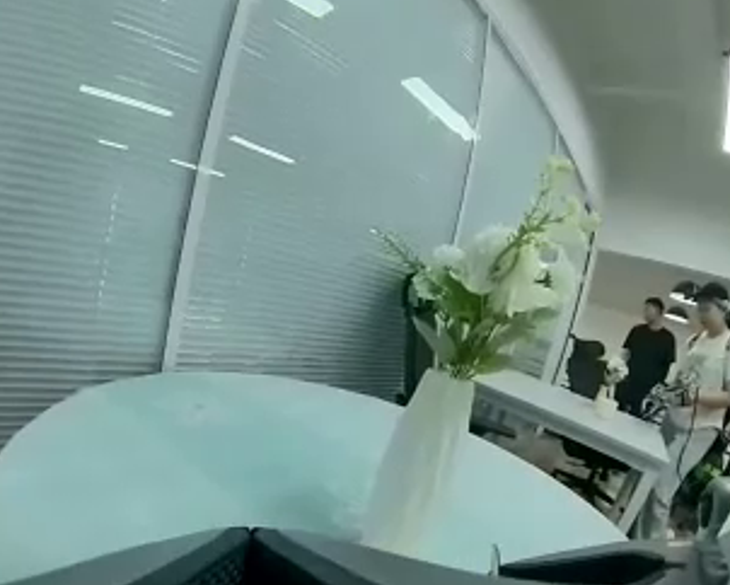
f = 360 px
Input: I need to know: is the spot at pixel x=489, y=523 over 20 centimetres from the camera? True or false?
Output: true
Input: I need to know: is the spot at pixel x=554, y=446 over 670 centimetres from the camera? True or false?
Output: false
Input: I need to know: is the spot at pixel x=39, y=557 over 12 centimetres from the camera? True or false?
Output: true
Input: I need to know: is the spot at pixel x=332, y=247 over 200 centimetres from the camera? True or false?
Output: false
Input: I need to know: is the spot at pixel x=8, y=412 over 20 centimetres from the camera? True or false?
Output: true
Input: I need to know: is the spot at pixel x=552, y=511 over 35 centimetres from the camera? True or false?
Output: true
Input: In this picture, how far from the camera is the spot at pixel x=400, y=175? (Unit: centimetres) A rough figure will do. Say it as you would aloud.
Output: one hundred twenty-three centimetres
